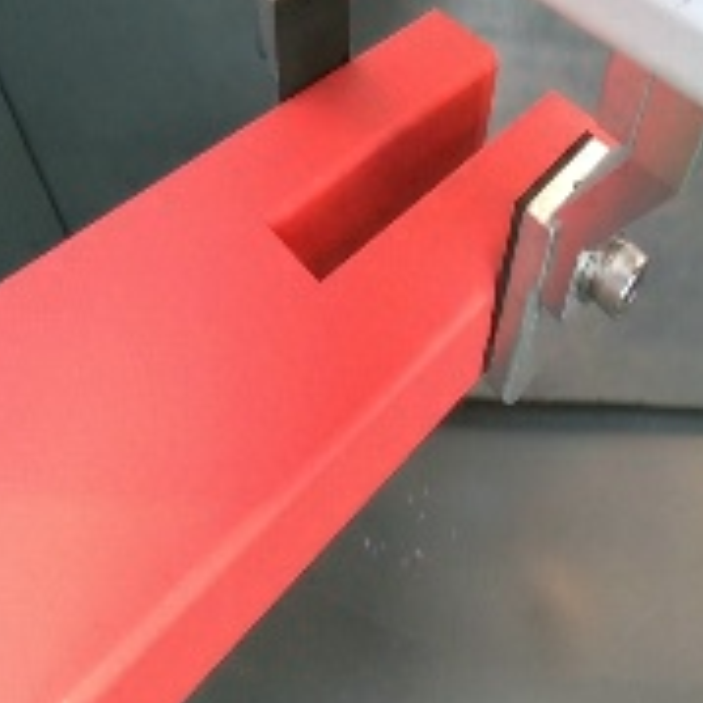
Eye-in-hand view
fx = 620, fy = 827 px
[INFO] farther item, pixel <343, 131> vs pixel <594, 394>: pixel <594, 394>
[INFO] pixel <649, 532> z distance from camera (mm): 267
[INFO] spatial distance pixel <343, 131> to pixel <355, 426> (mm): 67
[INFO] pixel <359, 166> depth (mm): 152
